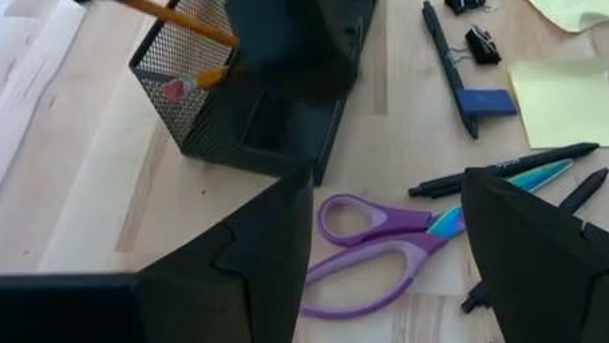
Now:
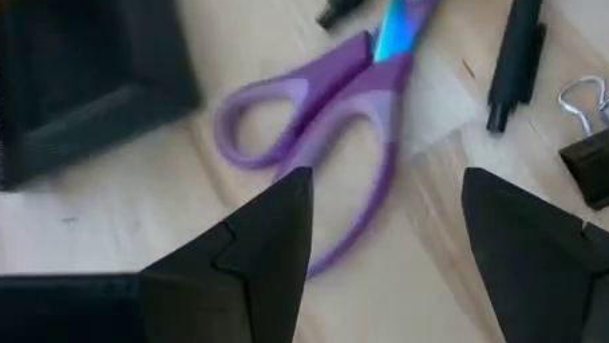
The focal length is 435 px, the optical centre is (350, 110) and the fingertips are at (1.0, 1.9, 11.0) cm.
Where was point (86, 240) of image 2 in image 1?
[206, 209]
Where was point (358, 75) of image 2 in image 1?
[413, 233]
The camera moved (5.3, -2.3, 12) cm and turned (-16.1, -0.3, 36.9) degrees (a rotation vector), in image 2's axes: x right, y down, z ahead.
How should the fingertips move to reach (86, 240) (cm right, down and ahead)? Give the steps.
In image 1: (206, 209)
Lens distortion: small
Corrected for the turn = (206, 209) rotated by (16.1, 0.3, -36.9) degrees = (262, 155)
Parallax in x = 262 - 86 = 176 px
Pixels from centre = 262 - 350 = -88 px
Depth = (focal length * move right - pixels from centre * move ahead) / parallax = (435 * 5.3 - (-88) * 12) / 176 = (2305.5 - (-1056)) / 176 = 3361.5 / 176 = 19.1 cm
Right of the camera = (x - centre x) * depth / focal length = (86 - 350) * 19.1 / 435 = -11.6 cm
Down from the camera = (y - centre y) * depth / focal length = (240 - 110) * 19.1 / 435 = 5.7 cm
From the fingertips = (right, down, depth) - fingertips = (-11.6, 5.7, 19.1) - (1.0, 1.9, 11.0) = (-12.6, 3.8, 8.1) cm
If I closed now, would that point be between the fingertips? no
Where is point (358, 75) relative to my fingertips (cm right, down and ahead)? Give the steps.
In image 1: (413, 233)
Lens distortion: small
Corrected for the turn = (413, 233) rotated by (16.1, 0.3, -36.9) degrees = (436, 55)
Parallax in x = 436 - 358 = 78 px
Pixels from centre = 436 - 350 = 86 px
Depth = (focal length * move right - pixels from centre * move ahead) / parallax = (435 * 5.3 - 86 * 12) / 78 = (2305.5 - 1032) / 78 = 1273.5 / 78 = 16.3 cm
Right of the camera = (x - centre x) * depth / focal length = (358 - 350) * 16.3 / 435 = 0.3 cm
Down from the camera = (y - centre y) * depth / focal length = (75 - 110) * 16.3 / 435 = -1.3 cm
From the fingertips = (right, down, depth) - fingertips = (0.3, -1.3, 16.3) - (1.0, 1.9, 11.0) = (-0.7, -3.2, 5.3) cm
If I closed now, would that point be between the fingertips? no
